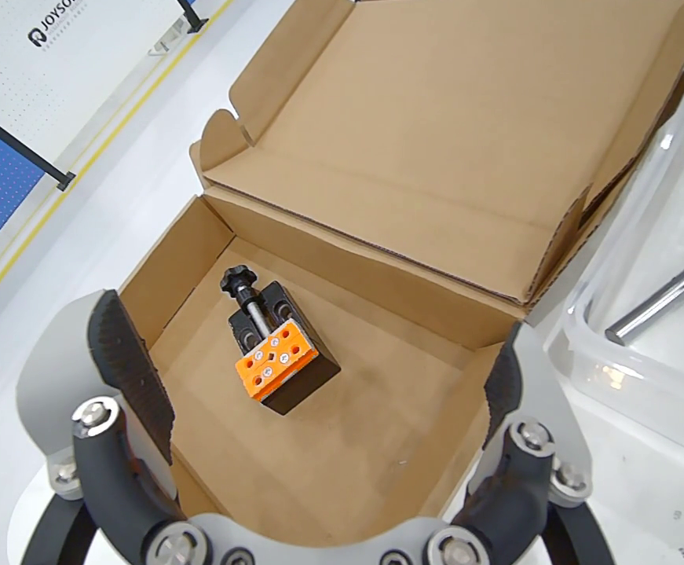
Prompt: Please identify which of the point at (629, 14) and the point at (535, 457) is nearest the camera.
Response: the point at (535, 457)

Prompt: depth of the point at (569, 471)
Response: 8.3 centimetres

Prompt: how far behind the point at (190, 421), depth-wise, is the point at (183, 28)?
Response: 222.4 centimetres

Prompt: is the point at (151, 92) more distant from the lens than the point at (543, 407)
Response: yes

